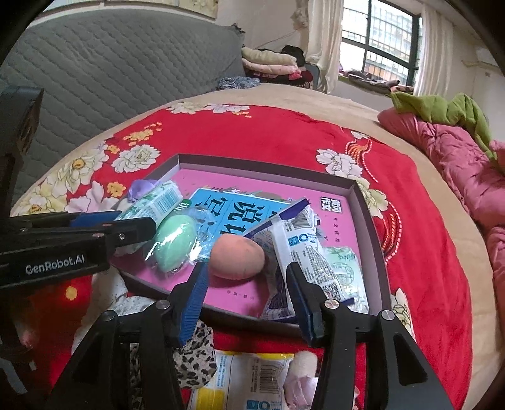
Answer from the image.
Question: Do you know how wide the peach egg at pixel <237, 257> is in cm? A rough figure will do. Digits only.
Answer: 5

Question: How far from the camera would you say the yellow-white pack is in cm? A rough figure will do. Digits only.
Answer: 10

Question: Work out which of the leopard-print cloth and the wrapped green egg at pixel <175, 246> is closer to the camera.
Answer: leopard-print cloth

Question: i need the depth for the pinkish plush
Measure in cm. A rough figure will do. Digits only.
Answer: 10

